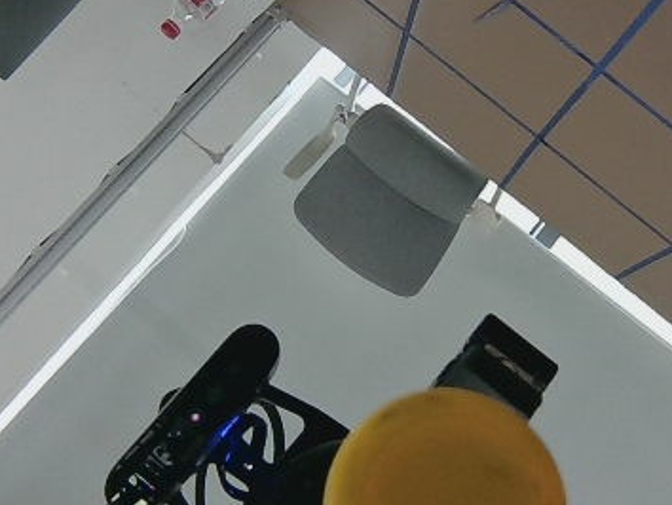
[request] What's the 3D distance the spot at pixel [105, 107] to the spot at pixel [633, 147] in feet?
[reply] ~6.4ft
[request] What's the 3D distance the spot at pixel [321, 143] to the spot at pixel [559, 112] in feet?
[reply] ~4.9ft
[request] What's the 3D distance the spot at pixel [88, 198] to the spot at pixel [466, 71] in feet?
[reply] ~1.9ft
[request] Camera distance of the spot at pixel [105, 107] in feet?
[reply] ~8.8ft
[request] From the viewpoint of this shot, is the spot at pixel [321, 143] under 10ft away? (yes/no)
[reply] yes
[request] What distance separates the spot at pixel [331, 162] from the camera in feet?
[reply] ~8.1ft
